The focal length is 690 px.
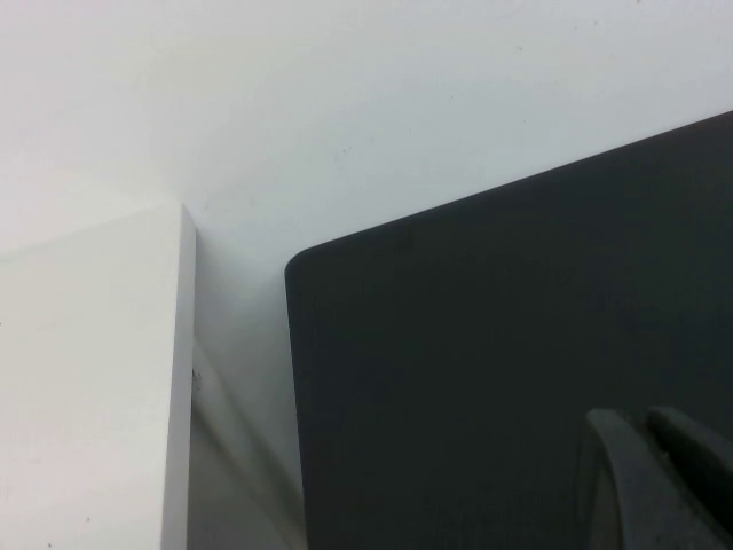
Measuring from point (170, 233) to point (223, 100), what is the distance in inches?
5.43

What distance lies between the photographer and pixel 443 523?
1.575ft

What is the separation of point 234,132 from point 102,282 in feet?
0.61

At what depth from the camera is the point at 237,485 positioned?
958 millimetres

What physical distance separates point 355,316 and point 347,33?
256 mm

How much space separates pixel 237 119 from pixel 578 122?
1.114 feet

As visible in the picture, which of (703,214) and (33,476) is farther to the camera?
(703,214)

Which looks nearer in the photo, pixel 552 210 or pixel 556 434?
pixel 556 434

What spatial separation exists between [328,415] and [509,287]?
0.657 feet

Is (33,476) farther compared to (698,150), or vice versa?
(698,150)

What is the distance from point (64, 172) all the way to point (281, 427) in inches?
17.45

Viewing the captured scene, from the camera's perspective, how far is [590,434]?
0.11 meters

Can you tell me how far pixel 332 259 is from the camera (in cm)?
74.0

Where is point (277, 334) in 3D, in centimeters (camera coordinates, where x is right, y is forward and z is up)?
(-11.0, 83.6, -6.3)

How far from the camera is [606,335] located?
0.56 metres

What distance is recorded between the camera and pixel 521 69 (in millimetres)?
662

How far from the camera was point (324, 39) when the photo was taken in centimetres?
61.6

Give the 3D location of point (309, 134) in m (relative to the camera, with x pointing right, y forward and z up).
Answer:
(-0.058, 0.676, 0.143)

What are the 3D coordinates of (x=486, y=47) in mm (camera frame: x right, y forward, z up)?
(107, 643, 215)

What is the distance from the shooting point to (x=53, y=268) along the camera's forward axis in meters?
0.69

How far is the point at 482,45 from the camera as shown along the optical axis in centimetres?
64.1
